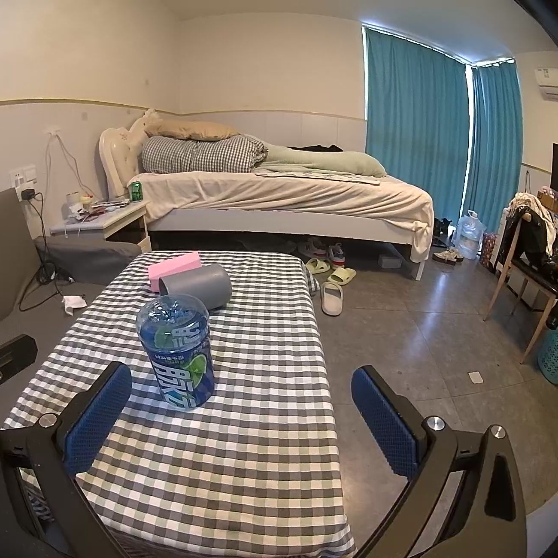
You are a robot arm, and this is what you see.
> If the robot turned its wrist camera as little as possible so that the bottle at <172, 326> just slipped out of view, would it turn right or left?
right
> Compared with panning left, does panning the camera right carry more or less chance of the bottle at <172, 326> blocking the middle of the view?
less
